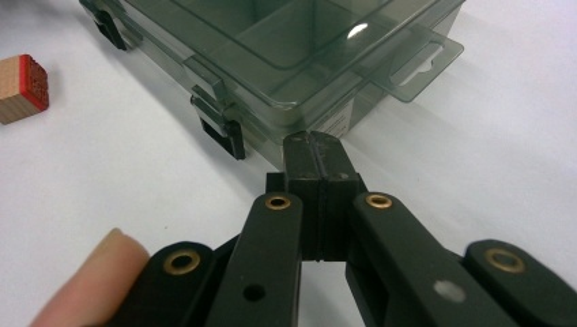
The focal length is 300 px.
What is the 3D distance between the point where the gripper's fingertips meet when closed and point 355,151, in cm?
3.7

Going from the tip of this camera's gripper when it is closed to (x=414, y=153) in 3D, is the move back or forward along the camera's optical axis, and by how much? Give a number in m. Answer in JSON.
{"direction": "forward", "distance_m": 0.024}

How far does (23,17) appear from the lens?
8.47 inches

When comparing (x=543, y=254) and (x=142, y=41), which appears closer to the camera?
(x=543, y=254)

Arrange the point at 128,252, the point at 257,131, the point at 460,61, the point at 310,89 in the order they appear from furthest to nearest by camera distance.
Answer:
1. the point at 460,61
2. the point at 257,131
3. the point at 310,89
4. the point at 128,252

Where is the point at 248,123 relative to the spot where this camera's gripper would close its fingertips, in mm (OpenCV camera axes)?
(-25, -23, 7)

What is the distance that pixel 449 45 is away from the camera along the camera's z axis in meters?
0.121

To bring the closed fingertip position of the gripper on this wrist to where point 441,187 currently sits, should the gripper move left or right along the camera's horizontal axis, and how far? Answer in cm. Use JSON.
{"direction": "right", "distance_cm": 5.7}

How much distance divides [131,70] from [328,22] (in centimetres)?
12.4

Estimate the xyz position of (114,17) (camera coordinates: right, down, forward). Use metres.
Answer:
(-0.100, -0.085, 0.170)

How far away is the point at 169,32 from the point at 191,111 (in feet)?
0.149

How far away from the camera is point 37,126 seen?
0.160 m

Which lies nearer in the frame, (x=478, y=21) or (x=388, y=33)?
(x=388, y=33)

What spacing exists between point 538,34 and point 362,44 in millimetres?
138

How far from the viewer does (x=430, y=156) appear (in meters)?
0.135

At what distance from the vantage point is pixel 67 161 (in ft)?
0.481

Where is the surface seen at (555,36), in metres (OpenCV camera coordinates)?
(0.155, -0.074, 0.171)

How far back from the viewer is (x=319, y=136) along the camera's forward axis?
0.321 ft

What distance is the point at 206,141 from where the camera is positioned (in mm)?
148

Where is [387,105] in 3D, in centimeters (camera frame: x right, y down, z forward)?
(5.1, -3.0, 15.2)

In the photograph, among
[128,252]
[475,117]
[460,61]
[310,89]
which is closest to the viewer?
[128,252]

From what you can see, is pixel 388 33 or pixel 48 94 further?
pixel 48 94

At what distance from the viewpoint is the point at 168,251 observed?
0.061 m

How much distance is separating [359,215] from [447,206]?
0.075 meters

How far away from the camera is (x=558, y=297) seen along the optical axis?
0.049 meters

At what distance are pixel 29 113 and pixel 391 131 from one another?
19.4cm

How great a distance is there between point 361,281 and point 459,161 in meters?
0.091
